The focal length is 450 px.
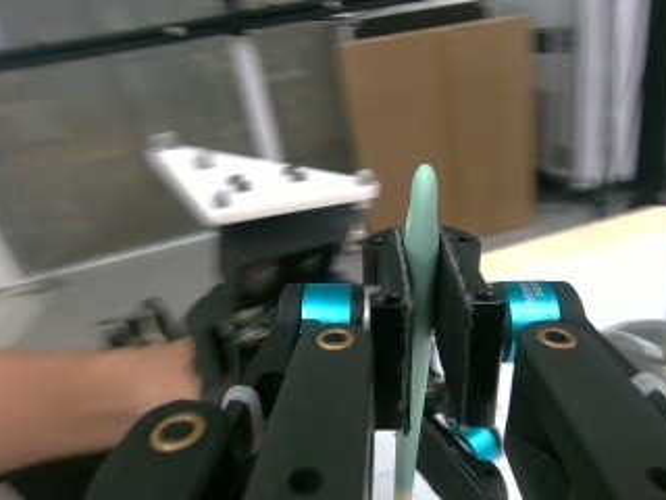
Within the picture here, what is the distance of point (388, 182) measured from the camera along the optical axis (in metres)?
1.85

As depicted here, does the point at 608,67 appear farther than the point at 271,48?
No

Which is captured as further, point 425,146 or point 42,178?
point 42,178

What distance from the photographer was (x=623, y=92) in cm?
177.5

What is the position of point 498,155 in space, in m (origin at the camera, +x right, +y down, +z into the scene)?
(0.711, -0.406, 1.886)

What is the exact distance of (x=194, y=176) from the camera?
0.17 m

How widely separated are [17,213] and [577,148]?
277.3 centimetres

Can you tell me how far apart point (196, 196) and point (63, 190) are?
2686 millimetres

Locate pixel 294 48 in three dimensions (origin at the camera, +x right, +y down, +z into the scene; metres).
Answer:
(-0.189, -1.017, 2.306)

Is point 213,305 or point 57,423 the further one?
point 57,423

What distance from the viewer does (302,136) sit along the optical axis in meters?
2.48

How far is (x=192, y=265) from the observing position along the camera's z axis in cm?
241.4

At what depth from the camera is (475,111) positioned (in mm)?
1800

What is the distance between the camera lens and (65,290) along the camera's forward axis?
8.006ft

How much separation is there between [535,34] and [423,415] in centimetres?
239.6

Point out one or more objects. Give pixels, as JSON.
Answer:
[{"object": "green stick", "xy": [423, 259]}]

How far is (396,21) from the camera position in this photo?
6.055ft

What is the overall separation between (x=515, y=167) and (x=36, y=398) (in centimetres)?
195.5
